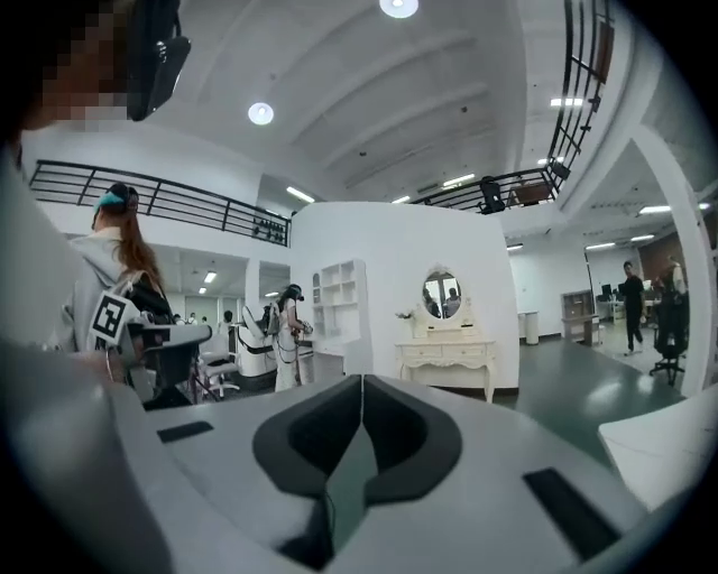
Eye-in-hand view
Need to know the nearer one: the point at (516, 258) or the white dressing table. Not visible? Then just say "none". The white dressing table.
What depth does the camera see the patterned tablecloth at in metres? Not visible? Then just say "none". none
